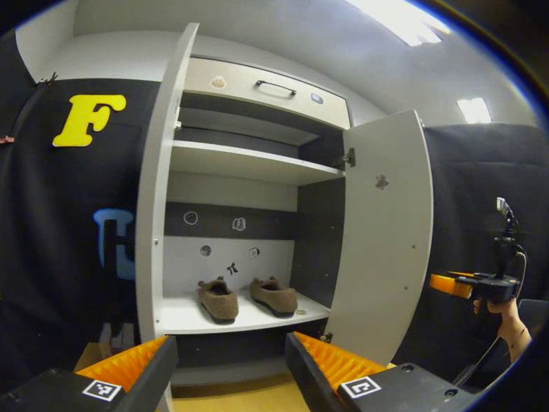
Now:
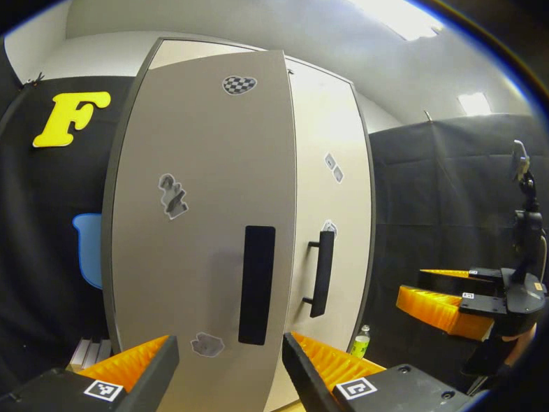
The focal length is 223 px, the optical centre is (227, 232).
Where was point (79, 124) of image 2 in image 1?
[97, 126]
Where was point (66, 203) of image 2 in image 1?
[87, 200]
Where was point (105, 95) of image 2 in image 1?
[121, 98]
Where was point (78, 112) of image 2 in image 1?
[95, 114]
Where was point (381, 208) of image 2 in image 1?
hidden
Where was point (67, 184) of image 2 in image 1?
[88, 182]
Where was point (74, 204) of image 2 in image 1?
[94, 200]
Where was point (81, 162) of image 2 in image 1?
[101, 162]
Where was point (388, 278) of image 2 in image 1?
hidden
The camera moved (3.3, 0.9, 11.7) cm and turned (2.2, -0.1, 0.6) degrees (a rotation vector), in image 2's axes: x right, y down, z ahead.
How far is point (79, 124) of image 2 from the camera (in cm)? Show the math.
Same point in image 1: (97, 126)
Lens distortion: too large to triangulate
Depth by eye ~ 69.2 cm
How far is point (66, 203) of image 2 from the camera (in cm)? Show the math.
Same point in image 1: (87, 200)
Lens distortion: too large to triangulate
Depth by eye ~ 71.3 cm
